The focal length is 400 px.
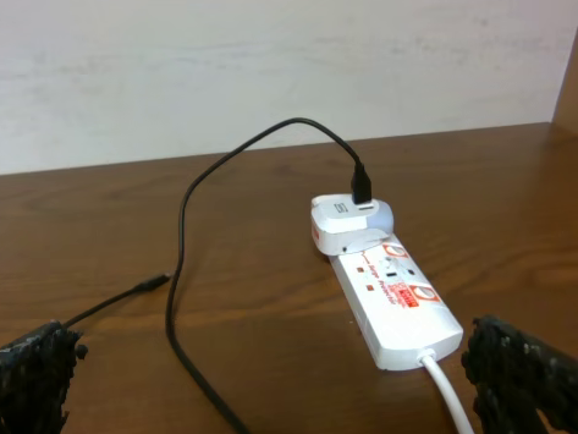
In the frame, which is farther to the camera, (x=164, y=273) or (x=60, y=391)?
(x=164, y=273)

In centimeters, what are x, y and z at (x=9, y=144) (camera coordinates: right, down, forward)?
(-39.9, -10.3, 53.4)

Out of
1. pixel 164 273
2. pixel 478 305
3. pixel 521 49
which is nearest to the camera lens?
pixel 478 305

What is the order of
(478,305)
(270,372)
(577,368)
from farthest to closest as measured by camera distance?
(478,305) → (270,372) → (577,368)

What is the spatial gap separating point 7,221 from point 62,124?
162 millimetres

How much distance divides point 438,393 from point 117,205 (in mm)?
394

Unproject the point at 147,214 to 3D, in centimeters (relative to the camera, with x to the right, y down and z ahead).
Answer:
(-16.7, -0.3, 45.6)

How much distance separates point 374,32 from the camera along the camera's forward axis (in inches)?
21.78

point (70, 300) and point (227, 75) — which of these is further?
point (227, 75)

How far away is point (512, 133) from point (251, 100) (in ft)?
1.334

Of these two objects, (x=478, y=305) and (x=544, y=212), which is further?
(x=544, y=212)

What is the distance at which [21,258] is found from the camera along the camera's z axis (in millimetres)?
389

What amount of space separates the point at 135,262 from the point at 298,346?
0.188 m

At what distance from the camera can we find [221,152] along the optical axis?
59.7cm

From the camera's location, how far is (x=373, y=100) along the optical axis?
1.975 feet

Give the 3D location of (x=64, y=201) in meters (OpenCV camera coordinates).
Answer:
(-0.288, -0.020, 0.486)

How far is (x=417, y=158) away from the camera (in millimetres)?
565

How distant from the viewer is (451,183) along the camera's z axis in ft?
1.647

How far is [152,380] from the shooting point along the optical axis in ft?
0.891

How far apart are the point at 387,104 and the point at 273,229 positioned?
12.19 inches

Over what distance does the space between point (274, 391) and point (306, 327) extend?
61mm

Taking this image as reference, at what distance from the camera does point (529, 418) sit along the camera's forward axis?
0.085m

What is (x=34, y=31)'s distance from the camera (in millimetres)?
471
